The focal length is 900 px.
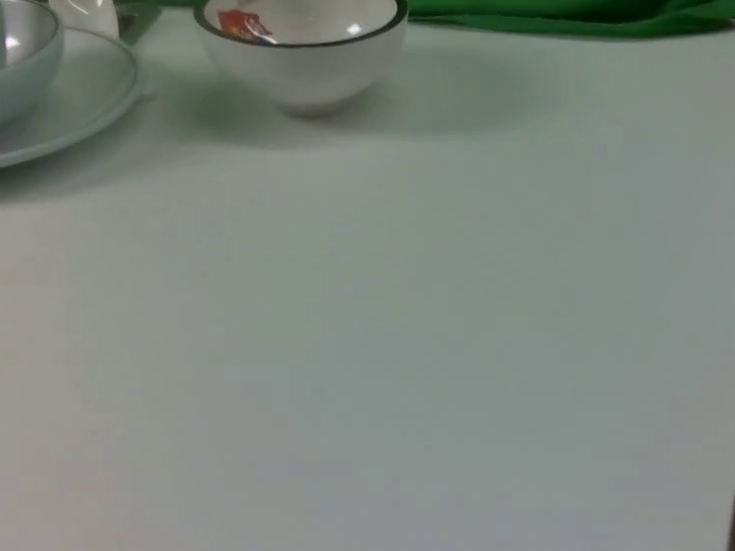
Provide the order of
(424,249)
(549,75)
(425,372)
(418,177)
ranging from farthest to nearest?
(549,75)
(418,177)
(424,249)
(425,372)

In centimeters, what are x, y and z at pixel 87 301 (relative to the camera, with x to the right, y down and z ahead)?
(-10.8, 1.0, 36.7)

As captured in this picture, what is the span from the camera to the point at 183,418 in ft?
1.020

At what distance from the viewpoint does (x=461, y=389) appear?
315 millimetres

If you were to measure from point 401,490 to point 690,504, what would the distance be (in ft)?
0.295

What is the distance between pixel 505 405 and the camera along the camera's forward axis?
0.308 metres

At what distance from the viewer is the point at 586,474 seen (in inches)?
11.04

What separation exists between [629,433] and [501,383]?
0.159 ft

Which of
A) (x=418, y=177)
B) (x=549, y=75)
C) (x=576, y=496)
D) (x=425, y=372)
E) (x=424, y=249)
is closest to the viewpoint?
(x=576, y=496)

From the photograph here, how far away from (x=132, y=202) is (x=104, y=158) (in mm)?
46

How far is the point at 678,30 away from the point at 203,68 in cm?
29.9

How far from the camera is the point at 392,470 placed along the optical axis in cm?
28.7

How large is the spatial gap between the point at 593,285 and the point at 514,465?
4.12 inches

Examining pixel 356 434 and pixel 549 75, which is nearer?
pixel 356 434

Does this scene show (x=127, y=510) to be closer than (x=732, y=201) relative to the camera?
Yes

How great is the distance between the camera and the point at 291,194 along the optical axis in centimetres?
42.8

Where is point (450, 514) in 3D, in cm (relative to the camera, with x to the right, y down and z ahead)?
(2.5, 7.3, 27.1)

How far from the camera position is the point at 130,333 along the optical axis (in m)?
0.350

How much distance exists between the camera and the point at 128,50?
51.6 centimetres

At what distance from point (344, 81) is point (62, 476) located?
0.798 feet

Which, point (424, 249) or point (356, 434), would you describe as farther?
point (424, 249)

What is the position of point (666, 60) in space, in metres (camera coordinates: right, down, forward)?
(0.183, -0.132, 0.541)

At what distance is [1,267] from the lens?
0.389 m
